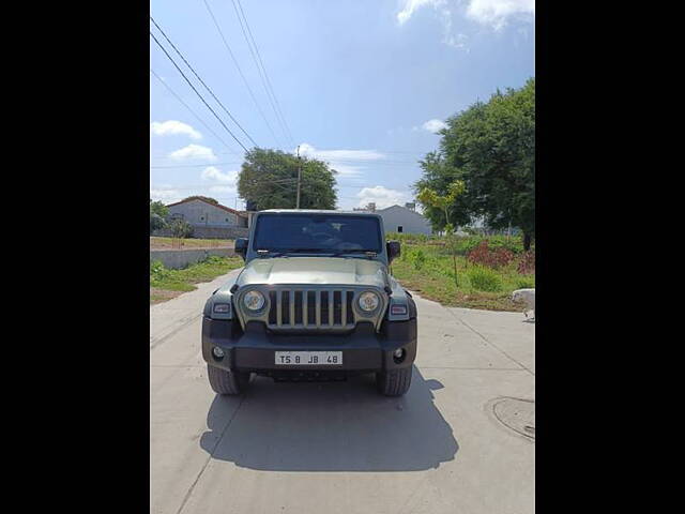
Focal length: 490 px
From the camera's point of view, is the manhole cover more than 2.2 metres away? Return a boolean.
true
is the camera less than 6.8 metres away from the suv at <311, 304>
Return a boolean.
true
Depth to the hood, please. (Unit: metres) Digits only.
4.39
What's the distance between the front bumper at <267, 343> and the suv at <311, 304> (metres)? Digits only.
0.48
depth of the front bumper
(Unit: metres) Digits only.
4.01
